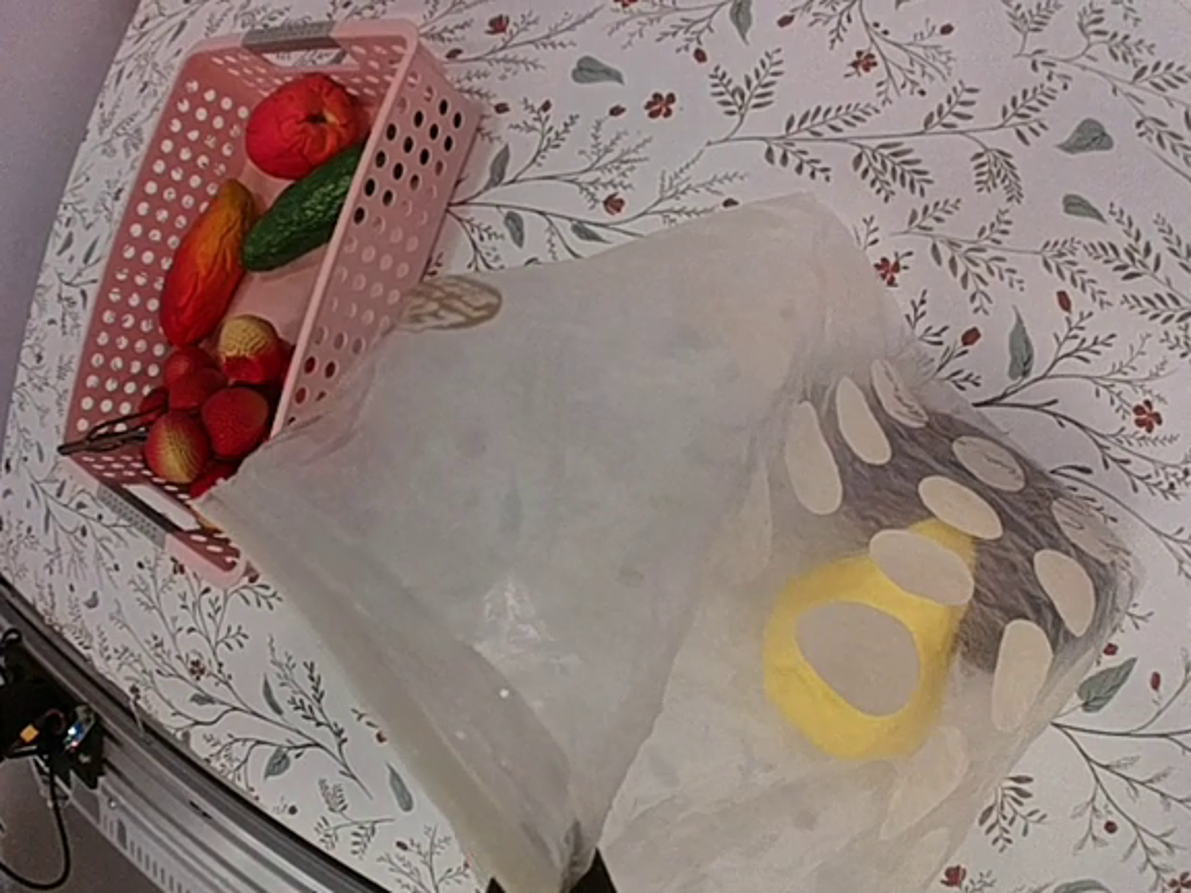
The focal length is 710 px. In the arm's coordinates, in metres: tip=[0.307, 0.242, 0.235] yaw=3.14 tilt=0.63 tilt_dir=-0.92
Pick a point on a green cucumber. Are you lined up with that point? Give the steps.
Green cucumber: pixel (300, 222)
Where the gripper would land if it went straight down: (755, 624)
Offset right in the image ≈ -0.230 m
Offset up in the image ≈ 0.221 m
Image right, in the arm's axes = (cos(yaw), sin(yaw)) = (cos(3.14), sin(3.14)) = (-1.000, 0.002)
Image up, in the arm's axes = (-sin(yaw), cos(yaw)) = (-0.002, -1.000)
Move = offset right × image right + offset up × image up = -0.230 × (-1.000, 0.002) + 0.221 × (-0.002, -1.000) = (0.230, -0.221) m
New position = tip + move = (0.307, 0.242) + (0.230, -0.221) = (0.537, 0.021) m
Distance to move = √(0.230² + (-0.221)²) = 0.319 m
Lined up (within 0.02 m)? 0.319 ≥ 0.02, so no
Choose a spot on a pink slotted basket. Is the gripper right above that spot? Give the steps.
Pink slotted basket: pixel (333, 300)
Where the gripper would land if it went straight down: (755, 624)
Offset right in the image ≈ -0.173 m
Offset up in the image ≈ 0.153 m
Image right, in the arm's axes = (cos(yaw), sin(yaw)) = (cos(3.14), sin(3.14)) = (-1.000, 0.002)
Image up, in the arm's axes = (-sin(yaw), cos(yaw)) = (-0.002, -1.000)
Move = offset right × image right + offset up × image up = -0.173 × (-1.000, 0.002) + 0.153 × (-0.002, -1.000) = (0.173, -0.153) m
New position = tip + move = (0.307, 0.242) + (0.173, -0.153) = (0.480, 0.089) m
Distance to move = √(0.173² + (-0.153)²) = 0.231 m
Lined up (within 0.02 m)? 0.231 ≥ 0.02, so no
